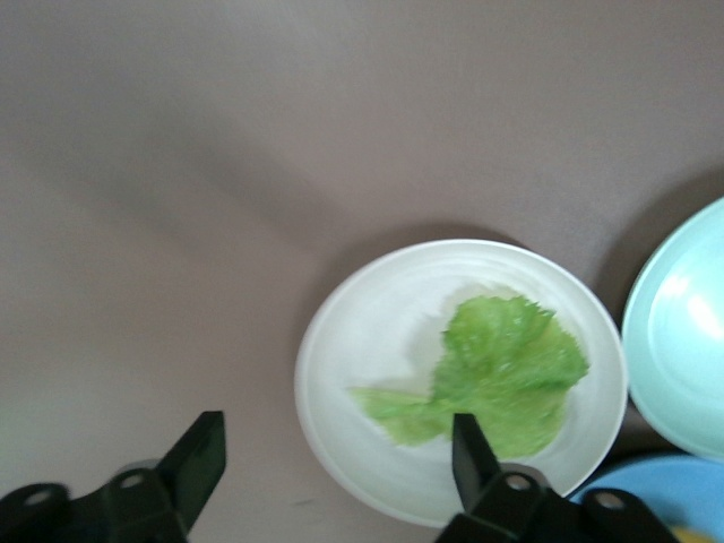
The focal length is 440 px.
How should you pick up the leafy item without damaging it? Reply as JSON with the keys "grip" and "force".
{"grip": "pinch a thick part of the leaf between both fingers", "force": "very light, to avoid crushing or tearing it"}

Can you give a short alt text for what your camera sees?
Lettuce leaf on a white plate beside blue dishes

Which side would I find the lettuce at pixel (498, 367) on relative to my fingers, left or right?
Right

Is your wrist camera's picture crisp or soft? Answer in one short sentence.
The picture is rather soft, with little fine detail.

